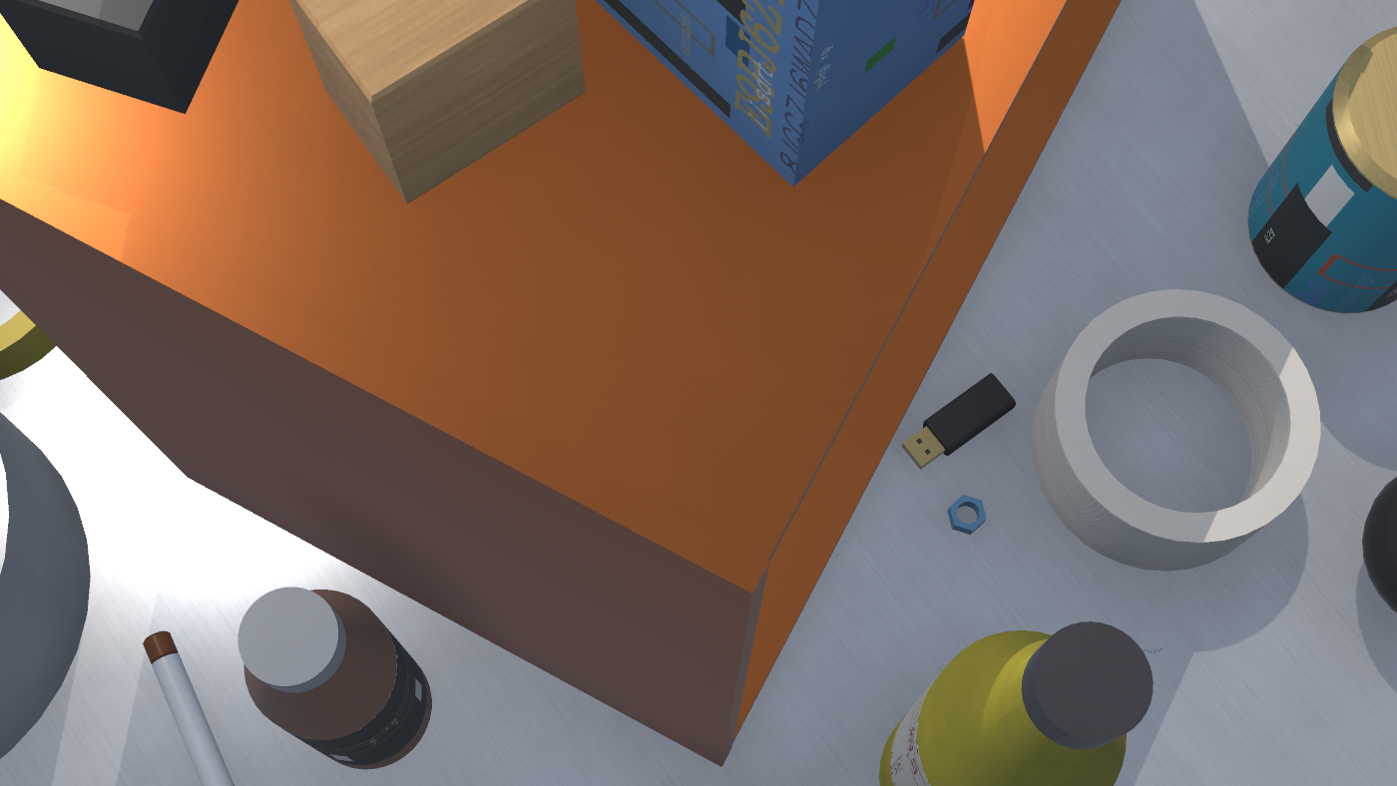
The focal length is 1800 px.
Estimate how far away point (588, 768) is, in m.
0.67
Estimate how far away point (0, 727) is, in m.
0.65
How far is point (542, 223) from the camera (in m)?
0.39
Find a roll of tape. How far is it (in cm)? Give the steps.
Position in the image: (1234, 368)
Endpoints: (1058, 516), (1286, 339)
Apparent size = sqrt((1286 - 1058)^2 + (516 - 339)^2) = 289 px
Real size: about 10.7 cm
Distance from the camera = focal length * real size / apparent size = 1800 * 10.7 / 289 = 66.6 cm
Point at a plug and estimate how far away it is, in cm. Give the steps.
Position in the image: (960, 421)
Endpoints: (910, 456), (1005, 388)
Apparent size = sqrt((1005 - 910)^2 + (456 - 388)^2) = 117 px
Real size: about 4.7 cm
Distance from the camera = focal length * real size / apparent size = 1800 * 4.7 / 117 = 72.3 cm
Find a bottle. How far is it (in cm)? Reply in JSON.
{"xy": [1025, 712], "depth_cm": 47.0}
